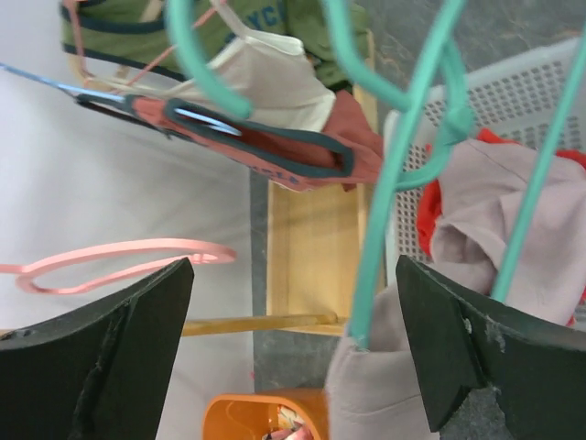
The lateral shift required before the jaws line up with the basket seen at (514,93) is 27.5 cm to the right.
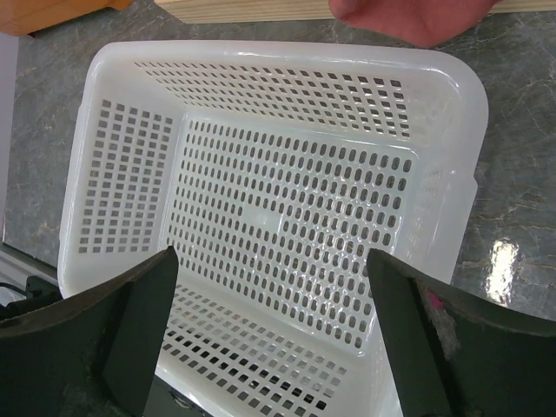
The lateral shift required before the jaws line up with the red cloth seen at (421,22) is 10.0 cm to the right.
